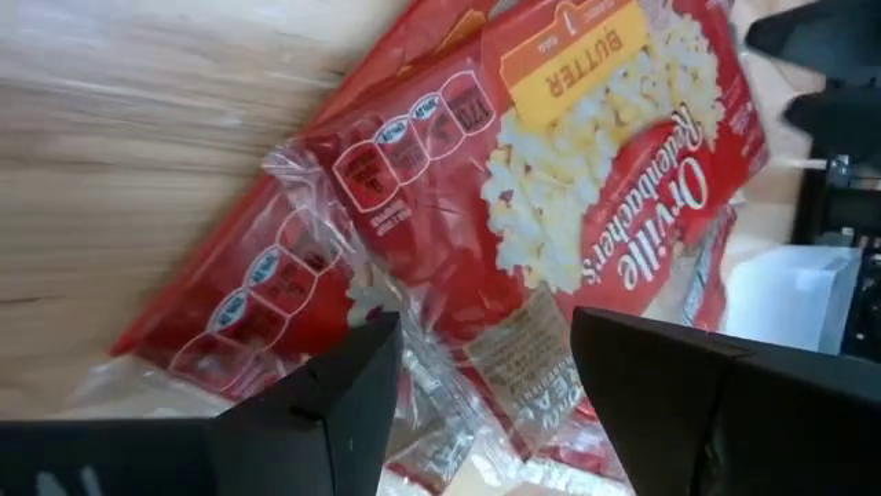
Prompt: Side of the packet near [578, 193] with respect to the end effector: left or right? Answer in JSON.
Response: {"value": "right"}

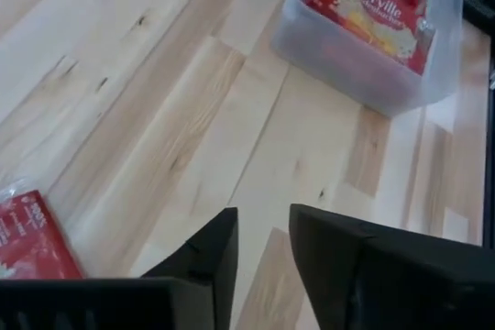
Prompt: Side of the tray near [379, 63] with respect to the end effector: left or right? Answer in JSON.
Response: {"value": "right"}

